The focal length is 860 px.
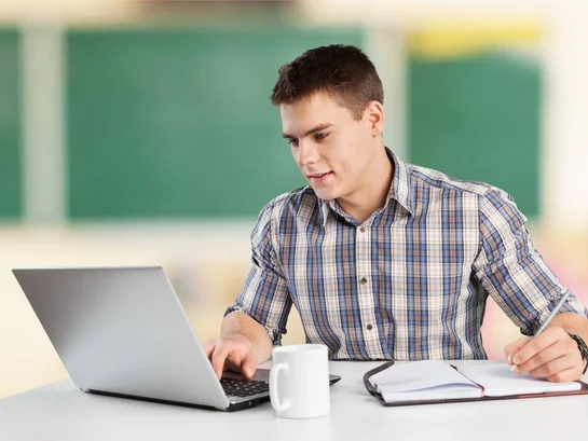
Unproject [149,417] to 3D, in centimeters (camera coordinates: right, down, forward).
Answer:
(-19, 26, 113)

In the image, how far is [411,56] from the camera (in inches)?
152

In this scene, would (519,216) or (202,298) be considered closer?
(519,216)

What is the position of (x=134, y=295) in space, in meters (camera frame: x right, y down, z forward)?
(-0.20, 0.10, 1.08)

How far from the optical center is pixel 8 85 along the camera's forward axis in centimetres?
380

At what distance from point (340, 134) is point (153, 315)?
76cm

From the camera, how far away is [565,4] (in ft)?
12.7

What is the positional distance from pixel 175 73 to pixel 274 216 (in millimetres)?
2129

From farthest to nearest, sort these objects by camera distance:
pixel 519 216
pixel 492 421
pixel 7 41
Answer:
pixel 7 41 > pixel 519 216 > pixel 492 421

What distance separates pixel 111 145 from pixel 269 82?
29.8 inches

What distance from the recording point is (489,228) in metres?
1.72

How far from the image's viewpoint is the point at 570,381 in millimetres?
1234

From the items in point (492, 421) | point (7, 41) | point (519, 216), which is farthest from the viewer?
point (7, 41)

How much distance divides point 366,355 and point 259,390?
583 millimetres

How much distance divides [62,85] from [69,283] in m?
2.85

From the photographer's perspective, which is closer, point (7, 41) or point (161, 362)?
point (161, 362)

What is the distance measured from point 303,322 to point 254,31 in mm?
2277

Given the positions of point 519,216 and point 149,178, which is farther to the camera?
point 149,178

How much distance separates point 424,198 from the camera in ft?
5.85

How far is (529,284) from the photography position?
169 cm

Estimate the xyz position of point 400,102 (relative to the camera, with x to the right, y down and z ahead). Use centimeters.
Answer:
(48, -53, 386)

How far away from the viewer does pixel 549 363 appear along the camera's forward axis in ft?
4.03

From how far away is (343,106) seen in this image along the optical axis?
1.75 meters
